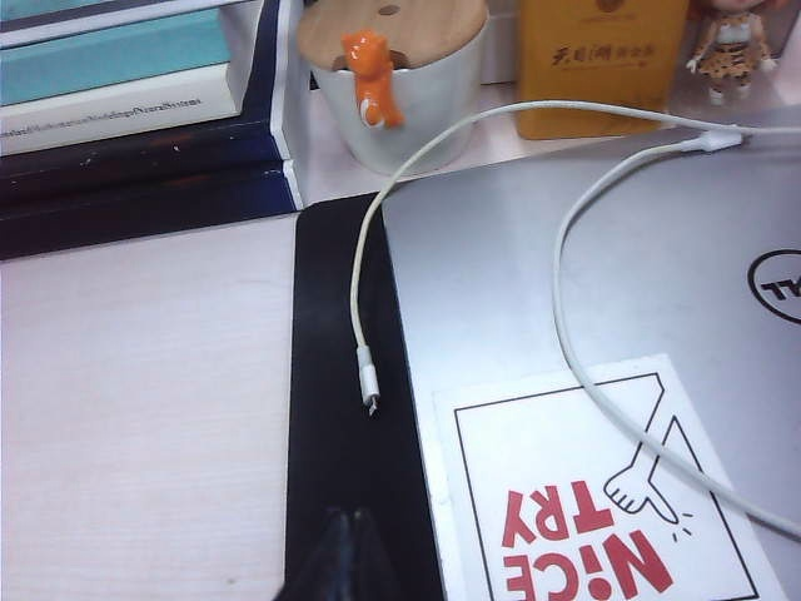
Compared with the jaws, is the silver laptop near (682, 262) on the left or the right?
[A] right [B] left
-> [A]
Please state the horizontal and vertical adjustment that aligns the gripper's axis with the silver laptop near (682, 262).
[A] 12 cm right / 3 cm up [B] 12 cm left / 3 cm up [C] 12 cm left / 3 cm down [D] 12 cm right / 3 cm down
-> [D]
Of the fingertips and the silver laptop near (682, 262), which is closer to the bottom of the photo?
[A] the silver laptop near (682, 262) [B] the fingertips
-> [B]
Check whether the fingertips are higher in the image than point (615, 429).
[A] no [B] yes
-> [A]
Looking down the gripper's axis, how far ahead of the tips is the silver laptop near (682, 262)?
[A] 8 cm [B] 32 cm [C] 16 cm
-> [C]
